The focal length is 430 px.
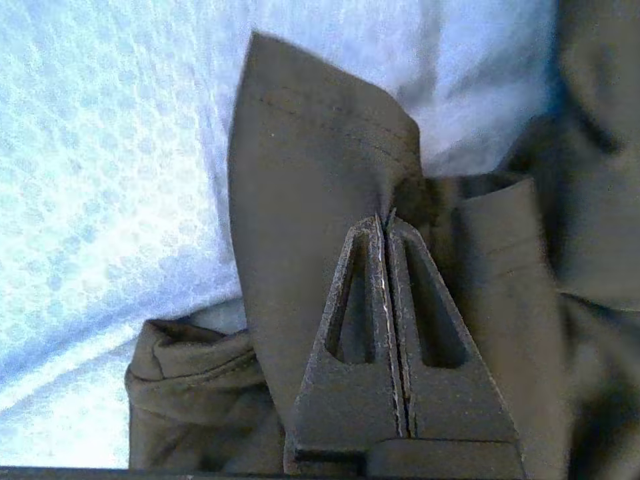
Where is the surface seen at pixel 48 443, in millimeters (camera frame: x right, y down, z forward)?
(-108, 81, 179)

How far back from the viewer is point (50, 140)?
16.7 centimetres

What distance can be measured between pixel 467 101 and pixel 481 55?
0.018 metres

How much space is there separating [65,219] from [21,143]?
1.23 inches

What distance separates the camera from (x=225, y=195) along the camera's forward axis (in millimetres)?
172

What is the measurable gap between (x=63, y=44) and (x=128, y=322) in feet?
0.348

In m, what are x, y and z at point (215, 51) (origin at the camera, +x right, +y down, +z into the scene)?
(-0.040, -0.072, 0.169)

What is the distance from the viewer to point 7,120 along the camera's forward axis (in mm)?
164

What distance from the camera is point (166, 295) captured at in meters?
0.177

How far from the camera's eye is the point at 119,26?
0.540 ft

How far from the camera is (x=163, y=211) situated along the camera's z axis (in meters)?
0.171

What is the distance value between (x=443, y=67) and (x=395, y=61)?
0.065 ft

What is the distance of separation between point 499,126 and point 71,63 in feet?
0.550

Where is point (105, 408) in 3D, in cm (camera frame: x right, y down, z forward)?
(-8.7, 6.8, 18.0)

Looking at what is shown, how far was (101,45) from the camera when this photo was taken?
165mm

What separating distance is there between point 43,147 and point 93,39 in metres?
0.044

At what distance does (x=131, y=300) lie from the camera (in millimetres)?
176

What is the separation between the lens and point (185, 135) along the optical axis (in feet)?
0.561
